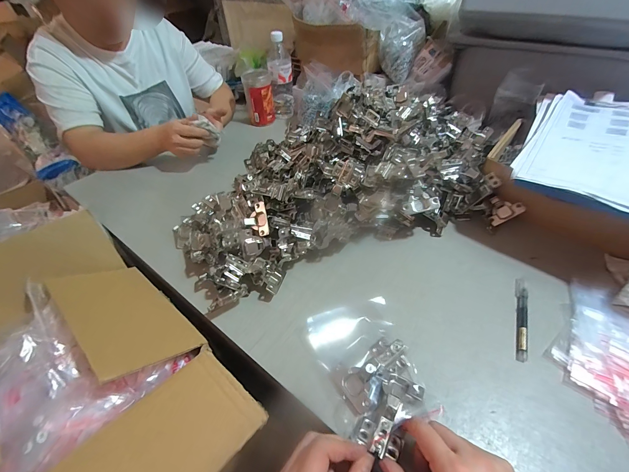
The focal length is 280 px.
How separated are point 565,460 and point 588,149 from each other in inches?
17.34

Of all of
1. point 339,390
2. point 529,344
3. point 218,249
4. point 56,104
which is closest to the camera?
point 339,390

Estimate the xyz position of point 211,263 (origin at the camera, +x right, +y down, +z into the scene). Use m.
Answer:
(-0.167, 0.044, 0.462)

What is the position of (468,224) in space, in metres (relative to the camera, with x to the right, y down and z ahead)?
(0.291, -0.021, 0.535)

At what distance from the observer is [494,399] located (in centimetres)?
34.0

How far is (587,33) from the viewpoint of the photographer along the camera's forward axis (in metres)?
0.522

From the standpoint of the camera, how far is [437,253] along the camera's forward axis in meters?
0.504

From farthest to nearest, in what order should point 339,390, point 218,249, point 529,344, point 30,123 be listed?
point 30,123, point 218,249, point 529,344, point 339,390

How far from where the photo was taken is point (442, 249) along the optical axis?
509 mm

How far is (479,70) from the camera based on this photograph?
0.682 metres

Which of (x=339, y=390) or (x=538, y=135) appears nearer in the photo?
(x=339, y=390)

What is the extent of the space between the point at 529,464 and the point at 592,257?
36.9 cm

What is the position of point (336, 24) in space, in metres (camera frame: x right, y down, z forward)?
(0.058, -0.552, 0.742)

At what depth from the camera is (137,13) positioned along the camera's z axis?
737 mm

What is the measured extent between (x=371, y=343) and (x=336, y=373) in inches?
2.50

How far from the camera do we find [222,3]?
4.080 feet

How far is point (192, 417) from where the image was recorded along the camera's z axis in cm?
31.2

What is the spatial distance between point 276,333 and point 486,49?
30.64 inches

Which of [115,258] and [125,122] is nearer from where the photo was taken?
[115,258]

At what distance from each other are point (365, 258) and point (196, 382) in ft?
1.016

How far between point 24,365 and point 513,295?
66.6cm

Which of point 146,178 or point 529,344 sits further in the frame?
point 146,178

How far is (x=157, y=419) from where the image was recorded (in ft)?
1.010
